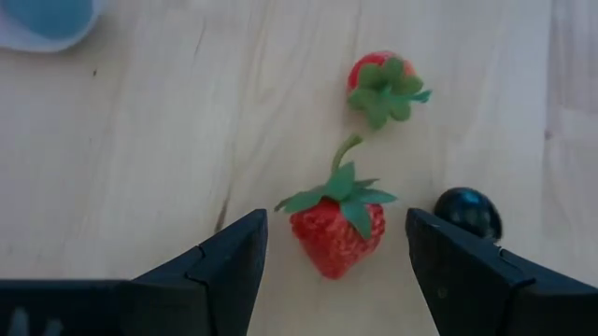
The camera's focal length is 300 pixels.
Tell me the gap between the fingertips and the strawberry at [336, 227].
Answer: 1.2 centimetres.
